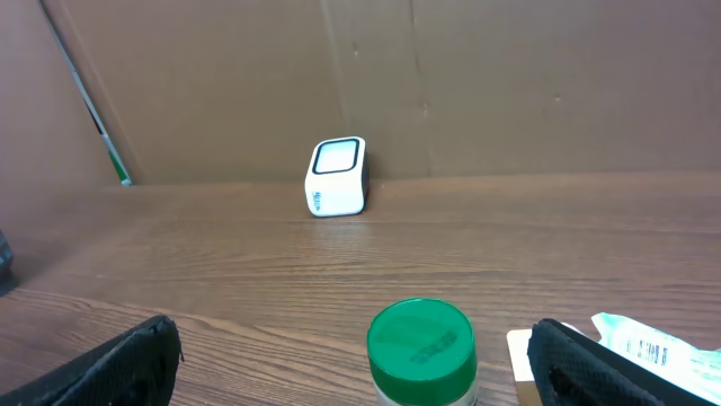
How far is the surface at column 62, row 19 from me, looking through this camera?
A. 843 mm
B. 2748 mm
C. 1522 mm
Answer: A
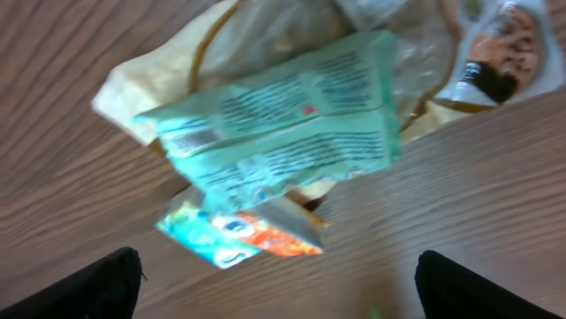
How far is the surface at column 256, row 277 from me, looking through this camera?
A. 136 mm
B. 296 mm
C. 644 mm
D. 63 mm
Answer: B
